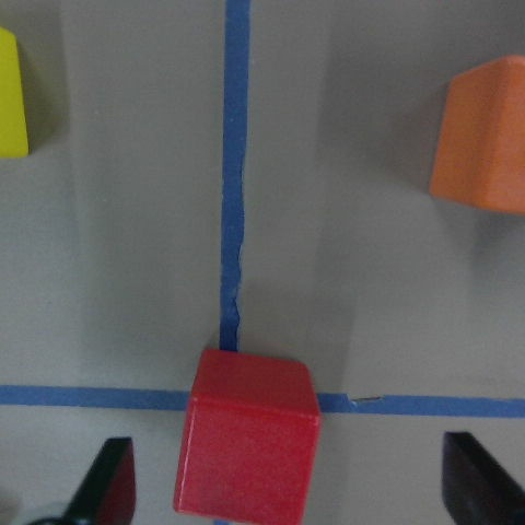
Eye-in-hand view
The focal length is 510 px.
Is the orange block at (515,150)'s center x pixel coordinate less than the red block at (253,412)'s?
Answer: no
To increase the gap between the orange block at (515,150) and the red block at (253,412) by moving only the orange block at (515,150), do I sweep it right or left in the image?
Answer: right
